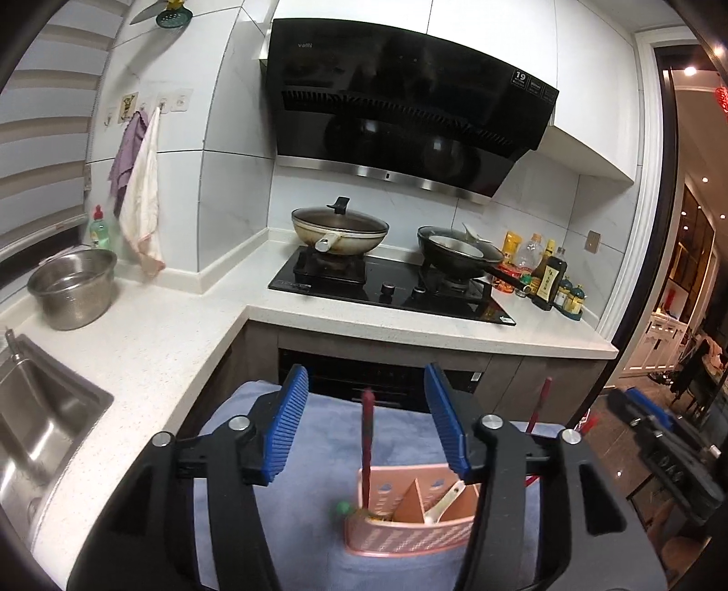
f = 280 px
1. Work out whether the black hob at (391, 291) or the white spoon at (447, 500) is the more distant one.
That would be the black hob.
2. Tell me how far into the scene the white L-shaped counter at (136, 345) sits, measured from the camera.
Somewhere near 40.4 centimeters.
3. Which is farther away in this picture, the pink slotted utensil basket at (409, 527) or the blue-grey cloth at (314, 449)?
The blue-grey cloth is further.
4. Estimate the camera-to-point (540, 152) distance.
It's 100.9 centimeters away.
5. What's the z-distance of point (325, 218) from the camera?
Roughly 83.2 centimeters.
